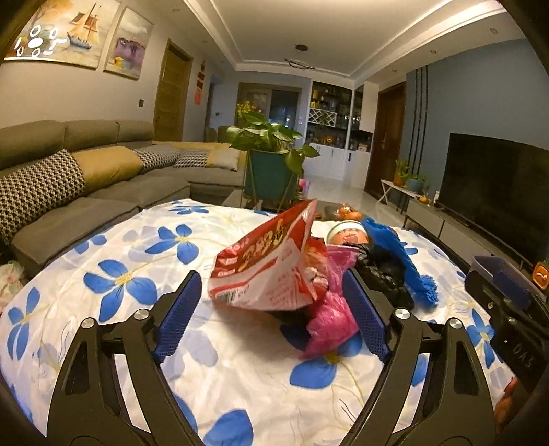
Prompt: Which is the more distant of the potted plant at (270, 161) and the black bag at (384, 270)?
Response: the potted plant

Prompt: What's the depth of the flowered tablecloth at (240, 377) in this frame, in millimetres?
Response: 137 mm

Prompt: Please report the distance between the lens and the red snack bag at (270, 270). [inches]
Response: 6.4 in

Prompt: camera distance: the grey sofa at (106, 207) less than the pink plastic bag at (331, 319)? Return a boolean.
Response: false

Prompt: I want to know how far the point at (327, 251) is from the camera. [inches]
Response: 8.8 in

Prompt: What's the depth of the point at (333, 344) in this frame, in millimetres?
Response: 161 mm

